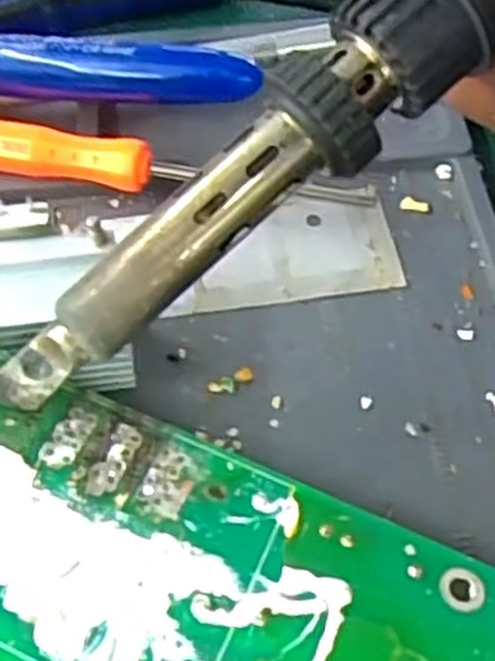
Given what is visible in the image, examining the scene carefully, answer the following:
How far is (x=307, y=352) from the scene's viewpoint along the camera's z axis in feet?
0.571

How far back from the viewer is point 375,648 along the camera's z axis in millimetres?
113

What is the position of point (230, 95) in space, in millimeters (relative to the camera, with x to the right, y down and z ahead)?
(-4, -49, 177)

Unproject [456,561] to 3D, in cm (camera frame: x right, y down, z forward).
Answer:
(2.9, 3.2, 12.0)

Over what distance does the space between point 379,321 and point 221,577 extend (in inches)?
3.09

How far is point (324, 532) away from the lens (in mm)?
121

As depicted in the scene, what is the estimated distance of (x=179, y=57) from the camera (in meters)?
0.176

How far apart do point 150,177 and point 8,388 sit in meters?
0.074

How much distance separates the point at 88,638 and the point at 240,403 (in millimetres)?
66

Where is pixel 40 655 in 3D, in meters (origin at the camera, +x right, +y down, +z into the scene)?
(-0.026, 0.042, 0.107)

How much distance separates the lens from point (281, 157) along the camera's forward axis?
0.121m

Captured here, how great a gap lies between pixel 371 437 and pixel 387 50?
75mm

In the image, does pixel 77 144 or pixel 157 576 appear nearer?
pixel 157 576

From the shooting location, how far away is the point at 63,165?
18.4 centimetres

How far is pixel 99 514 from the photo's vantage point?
11.9cm

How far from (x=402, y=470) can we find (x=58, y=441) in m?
0.068

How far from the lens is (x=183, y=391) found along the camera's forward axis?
168 millimetres

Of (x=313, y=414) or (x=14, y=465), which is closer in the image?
(x=14, y=465)

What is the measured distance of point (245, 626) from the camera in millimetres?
112
